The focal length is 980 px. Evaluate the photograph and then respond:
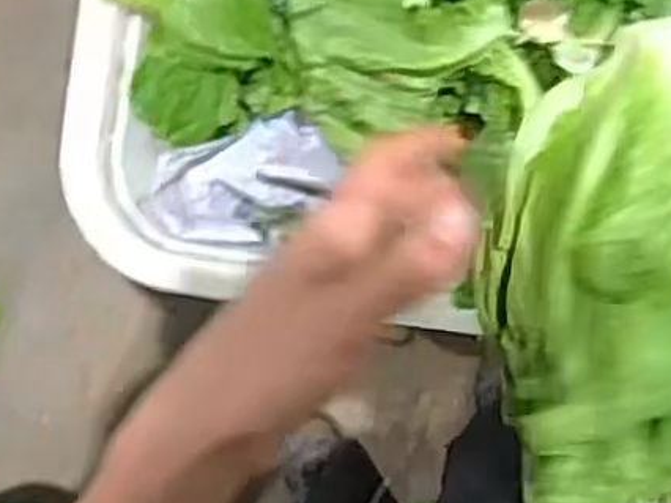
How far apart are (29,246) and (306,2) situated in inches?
41.99

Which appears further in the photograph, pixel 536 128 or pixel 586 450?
pixel 536 128

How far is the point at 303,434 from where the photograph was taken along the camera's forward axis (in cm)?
144.1

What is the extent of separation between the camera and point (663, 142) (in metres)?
0.350

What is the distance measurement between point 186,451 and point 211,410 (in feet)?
0.050

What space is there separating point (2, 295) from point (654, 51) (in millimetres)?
1432

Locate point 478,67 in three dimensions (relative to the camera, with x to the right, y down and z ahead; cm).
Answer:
(9.4, -12.1, 64.1)

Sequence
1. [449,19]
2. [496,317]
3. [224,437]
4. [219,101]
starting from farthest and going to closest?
[219,101] > [449,19] > [496,317] > [224,437]

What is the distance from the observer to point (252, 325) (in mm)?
333

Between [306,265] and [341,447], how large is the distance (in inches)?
44.29

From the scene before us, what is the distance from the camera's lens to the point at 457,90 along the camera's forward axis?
27.37 inches

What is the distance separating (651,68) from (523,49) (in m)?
0.285

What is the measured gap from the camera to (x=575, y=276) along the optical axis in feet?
1.162

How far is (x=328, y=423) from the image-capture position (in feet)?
4.744

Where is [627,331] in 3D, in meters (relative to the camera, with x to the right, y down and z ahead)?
(0.102, 0.028, 0.336)

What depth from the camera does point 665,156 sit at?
0.350m

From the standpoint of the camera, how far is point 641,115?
34.9cm

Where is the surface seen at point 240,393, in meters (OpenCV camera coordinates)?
(-0.031, 0.046, 0.324)

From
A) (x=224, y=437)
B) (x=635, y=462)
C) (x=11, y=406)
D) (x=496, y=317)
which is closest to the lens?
(x=224, y=437)

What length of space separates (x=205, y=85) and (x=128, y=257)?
0.152m

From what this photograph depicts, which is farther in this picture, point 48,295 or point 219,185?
point 48,295

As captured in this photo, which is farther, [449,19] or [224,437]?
[449,19]

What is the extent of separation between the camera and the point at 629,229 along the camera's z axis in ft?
1.127
